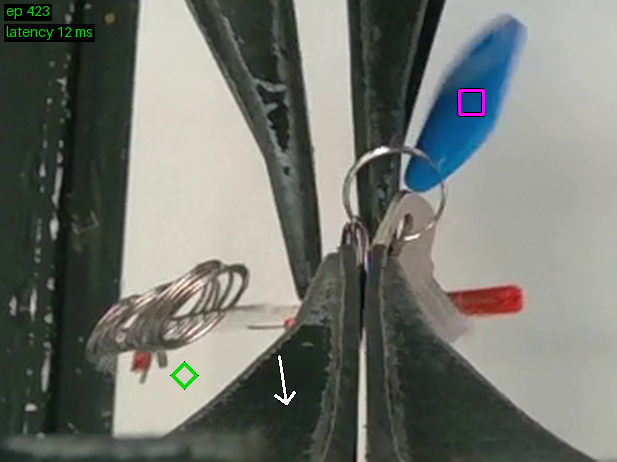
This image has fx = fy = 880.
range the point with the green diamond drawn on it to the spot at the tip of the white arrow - 424 mm
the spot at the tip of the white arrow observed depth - 86 mm
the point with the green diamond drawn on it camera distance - 500 mm
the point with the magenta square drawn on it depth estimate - 153 mm
